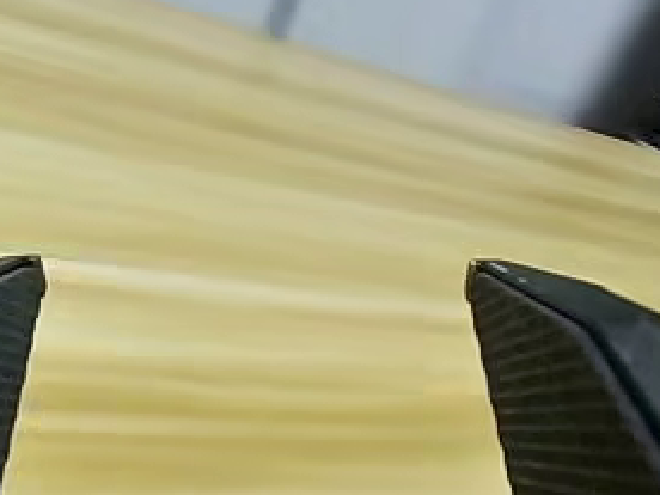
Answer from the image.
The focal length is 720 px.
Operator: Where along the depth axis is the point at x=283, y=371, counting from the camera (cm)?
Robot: Its depth is about 35.8 cm.
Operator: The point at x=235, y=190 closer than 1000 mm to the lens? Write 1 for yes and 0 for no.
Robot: 1
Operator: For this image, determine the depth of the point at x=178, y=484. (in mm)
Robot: Around 273 mm.
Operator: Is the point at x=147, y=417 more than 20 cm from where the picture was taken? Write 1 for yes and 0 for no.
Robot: 1
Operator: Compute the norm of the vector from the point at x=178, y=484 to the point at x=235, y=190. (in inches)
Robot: They're about 10.6 in apart.
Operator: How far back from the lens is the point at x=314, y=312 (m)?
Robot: I'd say 0.418 m.
